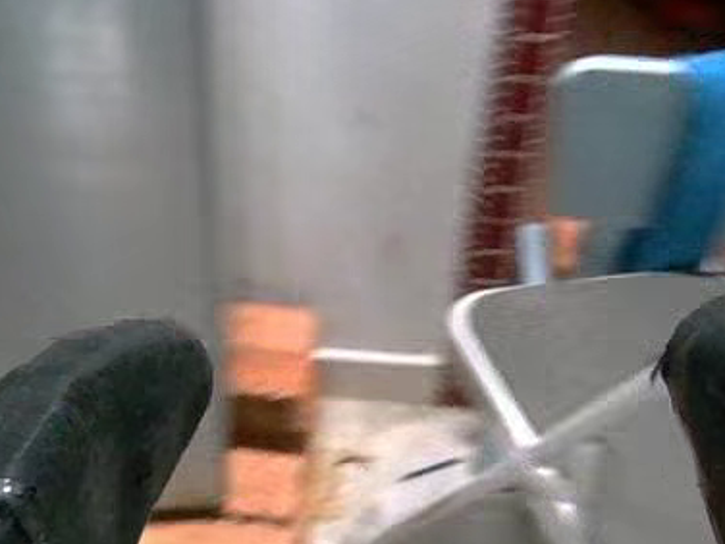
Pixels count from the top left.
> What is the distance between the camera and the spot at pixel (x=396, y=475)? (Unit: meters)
1.112 m
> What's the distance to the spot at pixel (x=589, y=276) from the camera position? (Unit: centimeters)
92.6 cm
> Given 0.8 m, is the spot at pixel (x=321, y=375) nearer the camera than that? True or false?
false
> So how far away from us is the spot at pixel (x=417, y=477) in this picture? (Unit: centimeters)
111.0 cm
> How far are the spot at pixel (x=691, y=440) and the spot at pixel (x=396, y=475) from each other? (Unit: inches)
41.3 in
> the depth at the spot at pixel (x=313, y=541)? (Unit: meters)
1.009 m
